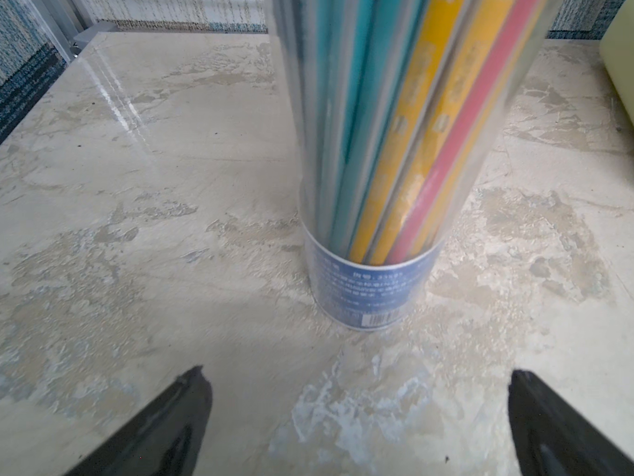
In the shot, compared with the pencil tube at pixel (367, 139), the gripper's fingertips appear lower.
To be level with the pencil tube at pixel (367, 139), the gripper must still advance 0.5 in.
